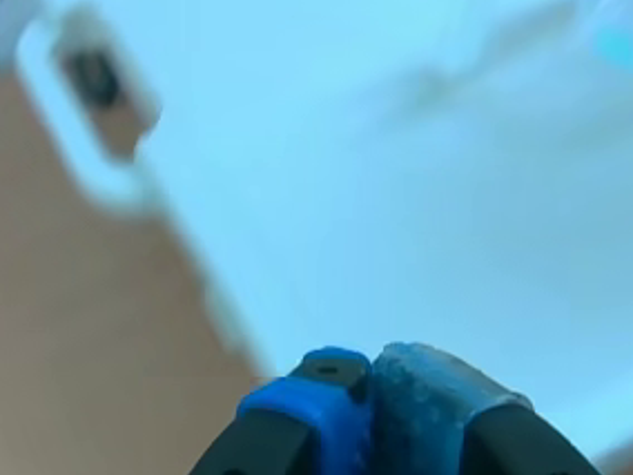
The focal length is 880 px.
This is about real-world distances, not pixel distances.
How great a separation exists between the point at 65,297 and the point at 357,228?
1.113 feet

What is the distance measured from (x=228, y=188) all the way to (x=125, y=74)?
0.095 metres

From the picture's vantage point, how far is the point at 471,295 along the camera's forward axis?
338 mm

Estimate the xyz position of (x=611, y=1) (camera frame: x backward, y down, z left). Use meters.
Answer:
(-0.381, -0.097, -0.122)

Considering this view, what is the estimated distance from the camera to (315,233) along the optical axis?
364 mm

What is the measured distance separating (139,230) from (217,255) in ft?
1.046

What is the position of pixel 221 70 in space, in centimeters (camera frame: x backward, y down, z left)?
(-43.0, -7.8, 4.5)

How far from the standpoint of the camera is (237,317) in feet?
1.118

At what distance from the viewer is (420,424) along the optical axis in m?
0.113

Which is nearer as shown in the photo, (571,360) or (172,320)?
(571,360)

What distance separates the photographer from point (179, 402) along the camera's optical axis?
0.573m

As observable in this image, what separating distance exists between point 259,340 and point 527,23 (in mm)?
206

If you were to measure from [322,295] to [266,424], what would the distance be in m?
0.239

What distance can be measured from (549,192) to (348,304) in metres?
0.097

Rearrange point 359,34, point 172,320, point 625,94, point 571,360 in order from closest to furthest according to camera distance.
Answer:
1. point 571,360
2. point 625,94
3. point 359,34
4. point 172,320

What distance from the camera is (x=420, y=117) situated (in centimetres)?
39.9

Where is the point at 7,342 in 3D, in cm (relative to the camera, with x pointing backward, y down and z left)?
(-61.4, 7.5, 22.0)

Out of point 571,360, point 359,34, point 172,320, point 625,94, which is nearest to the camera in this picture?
point 571,360

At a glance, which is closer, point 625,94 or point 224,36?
point 625,94

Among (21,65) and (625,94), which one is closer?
(625,94)

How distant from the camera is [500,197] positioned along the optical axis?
36.7 centimetres

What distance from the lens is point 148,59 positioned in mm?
440

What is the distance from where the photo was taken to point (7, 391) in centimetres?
58.9
